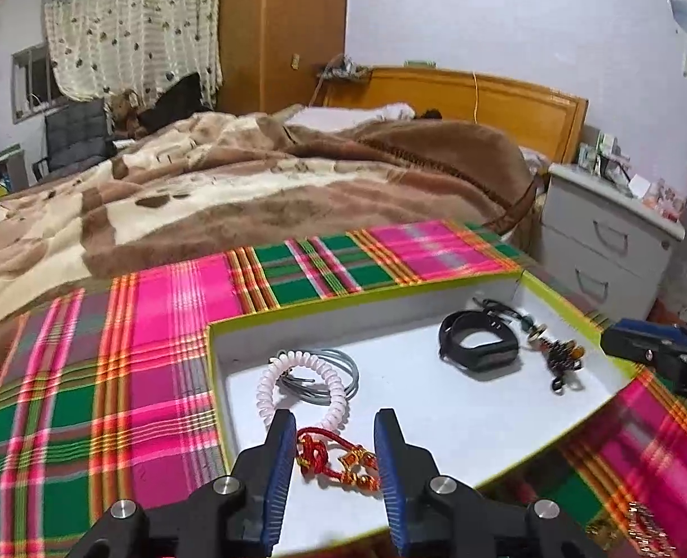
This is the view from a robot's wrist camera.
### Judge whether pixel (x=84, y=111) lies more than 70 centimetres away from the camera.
yes

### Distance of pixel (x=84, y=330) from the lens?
about 24.4 centimetres

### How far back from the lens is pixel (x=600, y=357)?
about 22.3 centimetres

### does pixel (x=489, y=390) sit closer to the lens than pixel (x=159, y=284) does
yes

